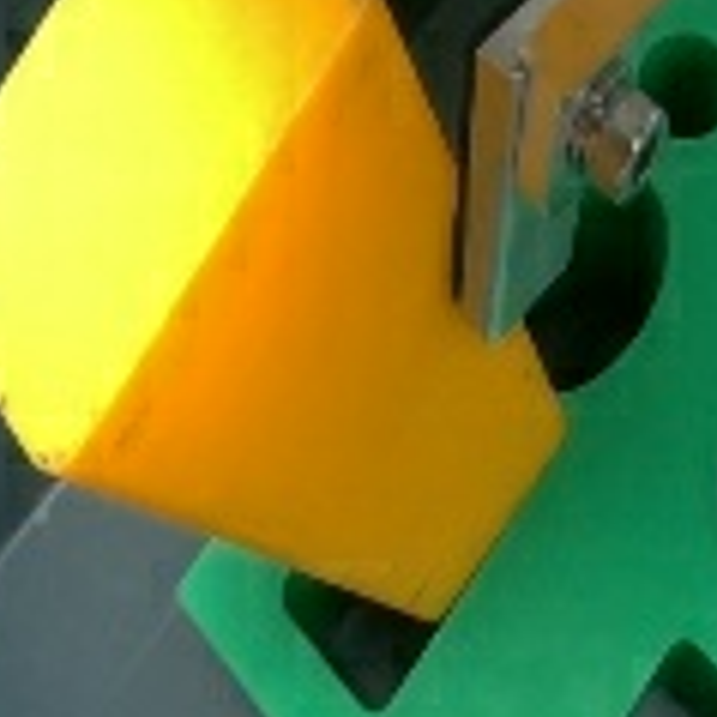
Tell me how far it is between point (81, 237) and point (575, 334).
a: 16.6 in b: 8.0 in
b: 8.0 in
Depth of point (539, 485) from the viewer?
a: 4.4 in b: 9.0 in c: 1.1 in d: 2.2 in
b: 9.0 in
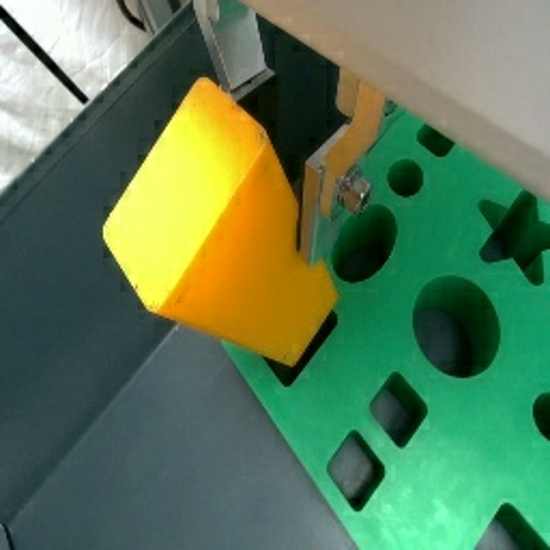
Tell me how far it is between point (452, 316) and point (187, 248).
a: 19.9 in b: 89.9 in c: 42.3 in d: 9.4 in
d: 9.4 in
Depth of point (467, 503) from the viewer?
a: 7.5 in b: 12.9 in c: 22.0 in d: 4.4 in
a: 7.5 in
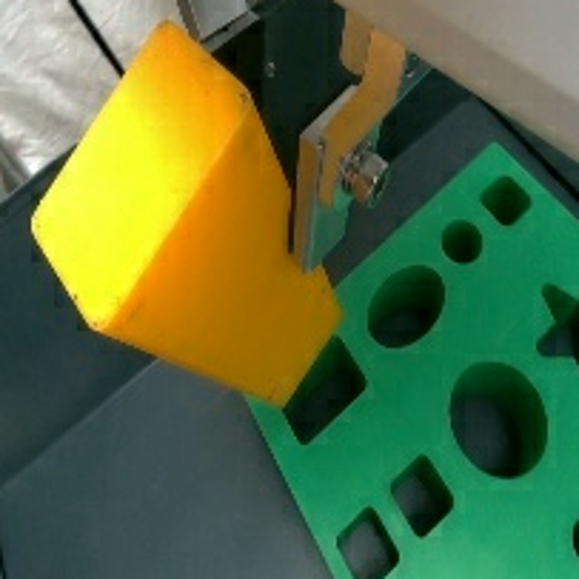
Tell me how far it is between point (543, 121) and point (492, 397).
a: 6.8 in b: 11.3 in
b: 11.3 in
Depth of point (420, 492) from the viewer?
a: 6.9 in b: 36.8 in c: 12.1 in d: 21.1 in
c: 12.1 in
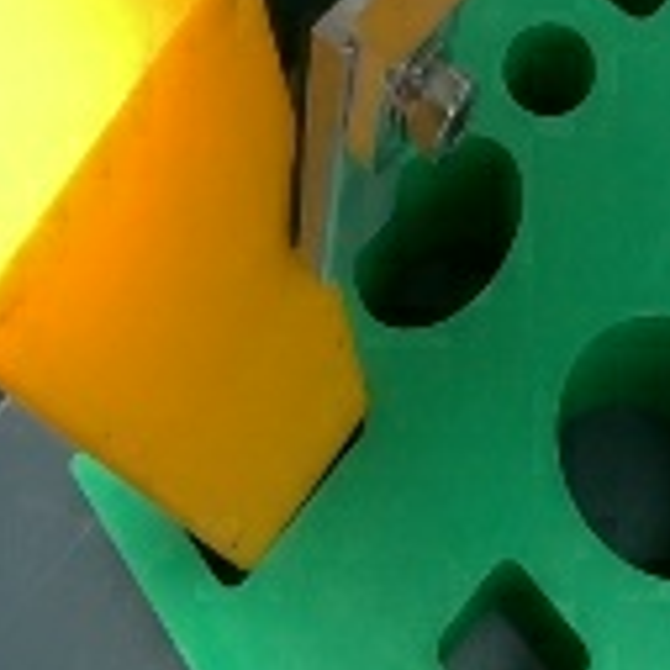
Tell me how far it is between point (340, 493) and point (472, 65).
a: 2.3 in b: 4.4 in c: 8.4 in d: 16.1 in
b: 4.4 in
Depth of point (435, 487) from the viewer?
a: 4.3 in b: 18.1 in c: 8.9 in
c: 8.9 in
